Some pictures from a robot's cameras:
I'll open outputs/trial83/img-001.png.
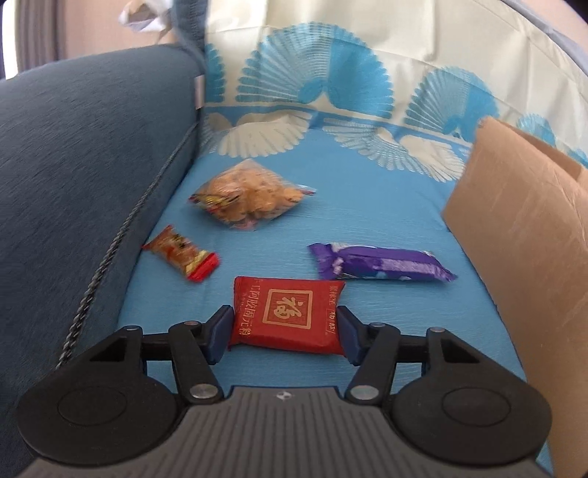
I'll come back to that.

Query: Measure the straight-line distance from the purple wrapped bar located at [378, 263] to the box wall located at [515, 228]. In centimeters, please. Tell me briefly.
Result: approx 12.7 centimeters
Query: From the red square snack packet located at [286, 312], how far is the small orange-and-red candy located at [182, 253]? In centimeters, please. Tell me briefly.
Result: Around 9.6 centimeters, point to point.
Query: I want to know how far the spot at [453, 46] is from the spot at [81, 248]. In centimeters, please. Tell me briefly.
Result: Looks like 62.6 centimeters.
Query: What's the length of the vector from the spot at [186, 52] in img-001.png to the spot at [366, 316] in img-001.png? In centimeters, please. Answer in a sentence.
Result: They're about 42.8 centimeters apart.
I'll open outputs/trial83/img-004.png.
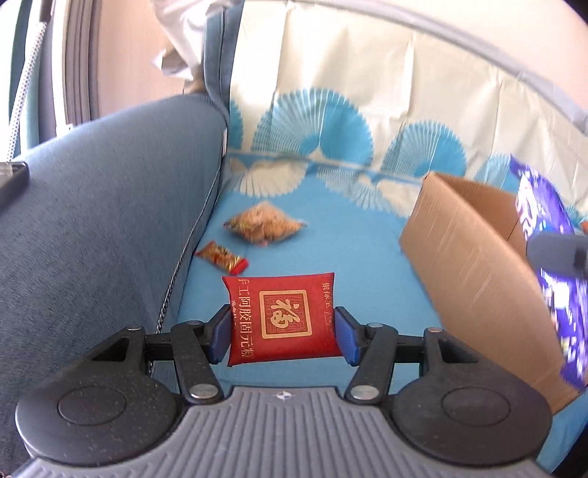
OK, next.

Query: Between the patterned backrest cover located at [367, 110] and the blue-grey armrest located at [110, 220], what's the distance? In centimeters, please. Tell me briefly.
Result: Approximately 56.6 centimeters.
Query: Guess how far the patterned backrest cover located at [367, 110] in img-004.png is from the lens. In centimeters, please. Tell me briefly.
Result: Around 53.7 centimeters.
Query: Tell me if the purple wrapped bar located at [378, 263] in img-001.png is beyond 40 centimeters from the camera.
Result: No
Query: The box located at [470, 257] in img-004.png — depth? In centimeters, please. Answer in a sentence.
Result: The camera is 24.7 centimeters from the box located at [470, 257] in img-004.png.
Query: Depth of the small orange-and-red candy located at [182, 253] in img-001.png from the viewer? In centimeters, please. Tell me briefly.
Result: Roughly 19.3 centimeters.
